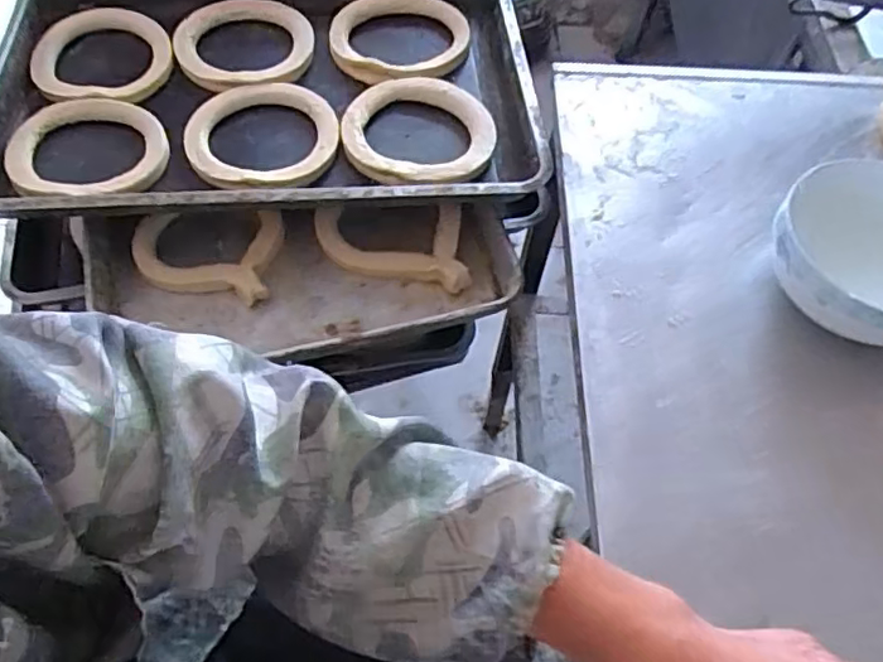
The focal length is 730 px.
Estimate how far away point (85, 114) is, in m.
0.83
